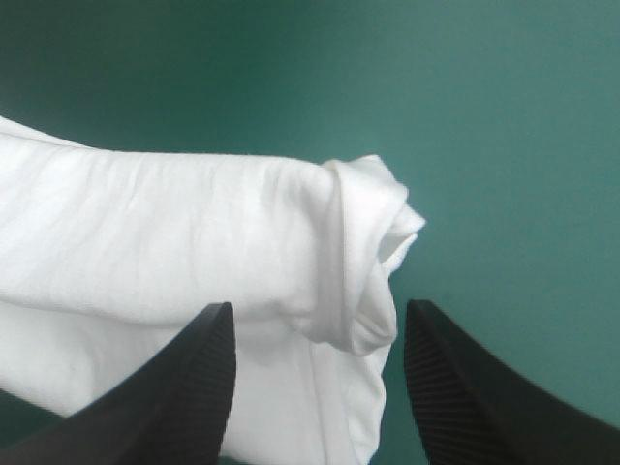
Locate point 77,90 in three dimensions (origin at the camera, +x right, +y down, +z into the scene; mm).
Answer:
(-113, -58, 234)

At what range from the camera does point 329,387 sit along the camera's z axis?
0.202m

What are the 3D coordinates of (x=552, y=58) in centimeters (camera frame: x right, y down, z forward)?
(11.0, -6.8, 21.7)

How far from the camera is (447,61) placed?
0.726ft

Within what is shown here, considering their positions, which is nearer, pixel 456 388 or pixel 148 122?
pixel 456 388

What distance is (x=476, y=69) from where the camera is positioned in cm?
22.0

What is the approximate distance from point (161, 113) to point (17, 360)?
5.02 inches

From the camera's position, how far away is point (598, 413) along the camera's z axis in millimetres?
198

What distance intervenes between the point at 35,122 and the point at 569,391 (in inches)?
10.61

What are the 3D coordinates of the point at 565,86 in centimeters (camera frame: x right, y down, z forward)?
(11.4, -5.5, 21.5)

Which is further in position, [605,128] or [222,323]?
[605,128]

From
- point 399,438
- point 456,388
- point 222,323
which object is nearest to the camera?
point 456,388

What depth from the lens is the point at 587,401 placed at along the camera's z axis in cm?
19.9

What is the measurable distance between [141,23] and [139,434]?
216 mm

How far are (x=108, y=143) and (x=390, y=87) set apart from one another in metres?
0.136

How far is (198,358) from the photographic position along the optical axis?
9.1 centimetres

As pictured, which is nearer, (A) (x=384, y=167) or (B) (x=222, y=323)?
(B) (x=222, y=323)

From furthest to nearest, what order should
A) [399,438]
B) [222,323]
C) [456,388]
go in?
[399,438] → [222,323] → [456,388]

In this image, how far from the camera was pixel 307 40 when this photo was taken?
22.8 cm

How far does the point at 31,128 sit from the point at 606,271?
10.65 inches

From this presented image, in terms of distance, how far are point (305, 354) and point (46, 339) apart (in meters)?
0.115

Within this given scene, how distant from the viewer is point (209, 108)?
8.99 inches

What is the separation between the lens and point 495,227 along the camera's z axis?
21.1 cm
